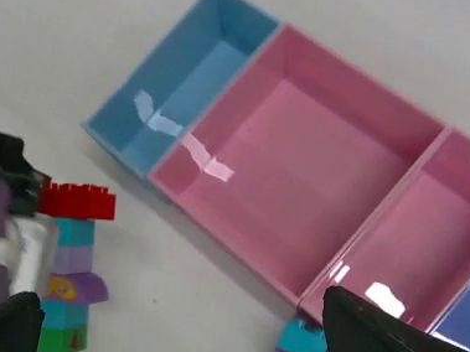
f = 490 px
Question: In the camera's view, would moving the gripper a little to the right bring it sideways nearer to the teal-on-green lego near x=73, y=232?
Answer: no

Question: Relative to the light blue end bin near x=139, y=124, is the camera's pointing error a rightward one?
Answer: yes

